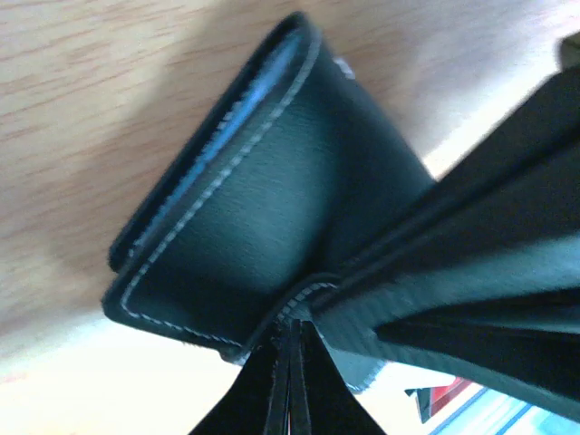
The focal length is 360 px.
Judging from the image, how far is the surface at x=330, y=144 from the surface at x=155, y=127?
40 mm
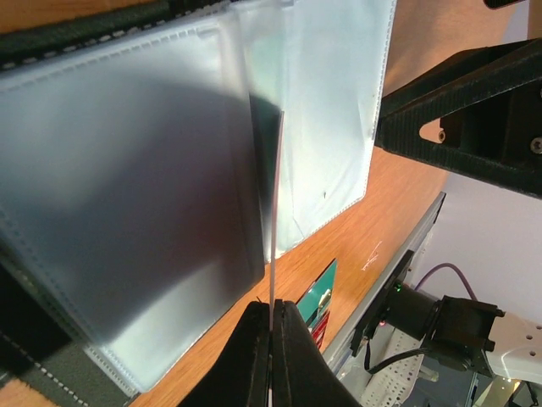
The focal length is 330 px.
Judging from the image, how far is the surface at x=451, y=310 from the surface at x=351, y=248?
267 mm
